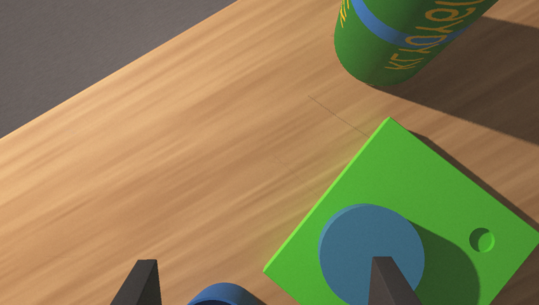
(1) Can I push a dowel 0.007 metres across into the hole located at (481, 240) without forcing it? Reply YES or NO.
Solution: YES
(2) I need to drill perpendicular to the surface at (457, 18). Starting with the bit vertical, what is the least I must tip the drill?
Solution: 90°
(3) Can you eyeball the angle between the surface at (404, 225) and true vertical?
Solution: 90°
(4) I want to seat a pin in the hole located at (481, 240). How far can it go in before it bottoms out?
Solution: 0.003 metres
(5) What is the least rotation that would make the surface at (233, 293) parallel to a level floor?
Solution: 88°
